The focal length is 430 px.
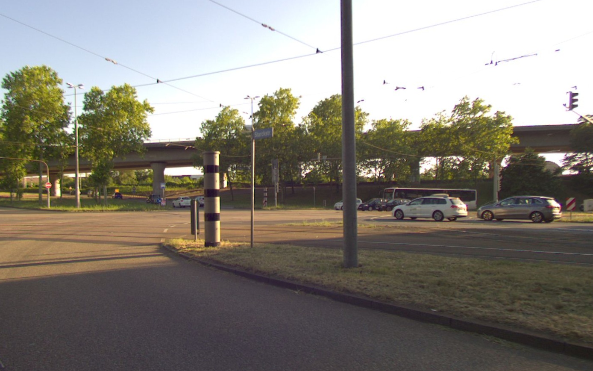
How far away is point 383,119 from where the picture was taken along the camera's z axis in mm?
79109

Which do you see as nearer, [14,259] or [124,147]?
[14,259]

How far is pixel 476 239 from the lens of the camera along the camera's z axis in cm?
1183

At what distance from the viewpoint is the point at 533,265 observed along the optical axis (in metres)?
7.44

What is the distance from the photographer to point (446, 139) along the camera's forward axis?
74404 mm

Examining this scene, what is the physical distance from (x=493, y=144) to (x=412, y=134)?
13.9m

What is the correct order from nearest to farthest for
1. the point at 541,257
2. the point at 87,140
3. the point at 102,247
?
1. the point at 541,257
2. the point at 102,247
3. the point at 87,140

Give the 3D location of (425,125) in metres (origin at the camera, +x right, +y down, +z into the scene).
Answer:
(22.28, -10.18, 77.95)

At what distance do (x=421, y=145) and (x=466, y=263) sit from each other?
244 ft

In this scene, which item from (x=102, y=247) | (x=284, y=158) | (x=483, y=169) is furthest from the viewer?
(x=483, y=169)

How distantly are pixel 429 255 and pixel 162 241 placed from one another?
7655mm

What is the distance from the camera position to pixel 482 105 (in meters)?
72.9

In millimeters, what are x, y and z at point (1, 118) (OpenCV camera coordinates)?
(-35164, -7794, 47600)

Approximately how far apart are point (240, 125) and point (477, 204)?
5942 centimetres

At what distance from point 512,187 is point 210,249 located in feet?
254

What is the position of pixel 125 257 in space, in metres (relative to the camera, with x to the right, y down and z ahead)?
(-3.93, 1.61, 9.39)

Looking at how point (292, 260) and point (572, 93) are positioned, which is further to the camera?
point (572, 93)

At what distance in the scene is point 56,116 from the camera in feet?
159

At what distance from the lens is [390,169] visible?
65.5 m

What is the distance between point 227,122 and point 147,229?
58.7 meters

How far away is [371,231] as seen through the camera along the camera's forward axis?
48.7ft

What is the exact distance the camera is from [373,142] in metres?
69.2

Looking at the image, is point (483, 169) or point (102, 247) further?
point (483, 169)
